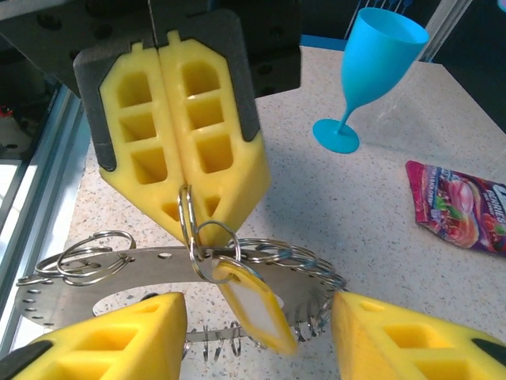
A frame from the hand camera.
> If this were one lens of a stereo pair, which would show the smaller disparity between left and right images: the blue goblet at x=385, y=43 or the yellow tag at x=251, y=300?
the blue goblet
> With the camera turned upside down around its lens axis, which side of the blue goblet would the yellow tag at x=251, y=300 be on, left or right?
right
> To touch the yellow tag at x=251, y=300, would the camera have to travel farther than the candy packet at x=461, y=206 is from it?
no
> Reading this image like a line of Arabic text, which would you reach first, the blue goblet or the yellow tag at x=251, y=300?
the blue goblet
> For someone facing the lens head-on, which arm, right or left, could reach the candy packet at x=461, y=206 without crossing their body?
left
